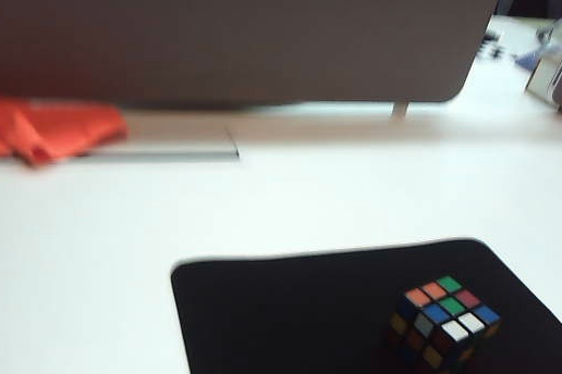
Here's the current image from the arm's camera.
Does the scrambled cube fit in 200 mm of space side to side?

Yes.

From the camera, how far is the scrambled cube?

378 mm.

